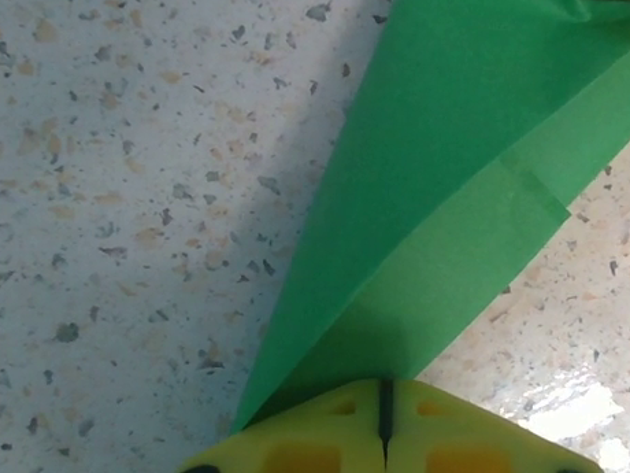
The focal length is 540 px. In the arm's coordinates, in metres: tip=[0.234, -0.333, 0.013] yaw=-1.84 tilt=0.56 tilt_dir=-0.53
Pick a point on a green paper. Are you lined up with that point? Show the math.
Green paper: at (508, 84)
Where the gripper would land: (385, 407)
Error right in the picture ~ 0.020 m
Error up in the picture ~ 0.056 m
Picture right, in the arm's axes = (cos(yaw), sin(yaw)) = (cos(-1.84), sin(-1.84)) = (-0.266, -0.964)
Picture up, in the arm's axes = (-sin(yaw), cos(yaw)) = (0.964, -0.266)
Move = error right * picture right + error up * picture up = 0.020 * (-0.266, -0.964) + 0.056 * (0.964, -0.266) = (0.049, -0.034) m
New position = tip + move = (0.234, -0.333) + (0.049, -0.034) = (0.283, -0.367) m
Length of the move = sqrt(0.049**2 + (-0.034)**2) = 0.060 m
Lined up (within 0.02 m)? 0.060 >= 0.02, so no
